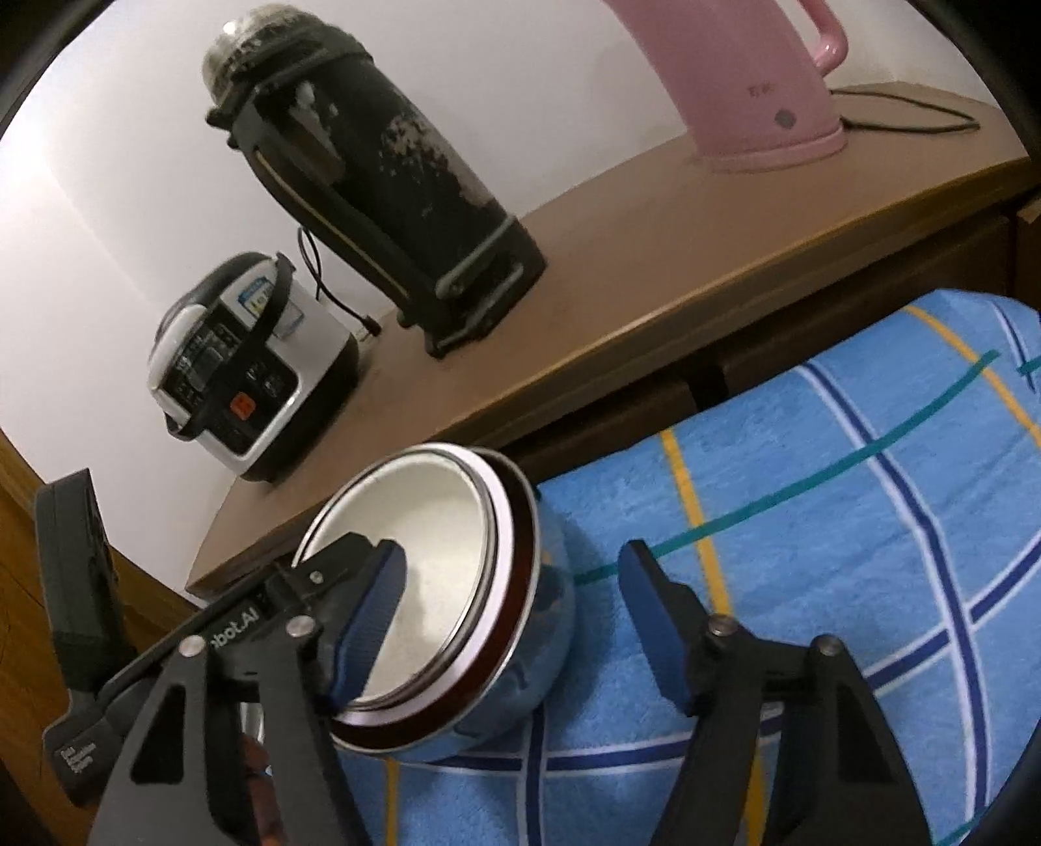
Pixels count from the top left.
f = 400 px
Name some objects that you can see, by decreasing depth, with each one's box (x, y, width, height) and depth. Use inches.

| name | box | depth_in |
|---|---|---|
| white rice cooker | [148, 252, 210, 229] | 11.7 |
| round metal pot | [293, 443, 282, 318] | 4.0 |

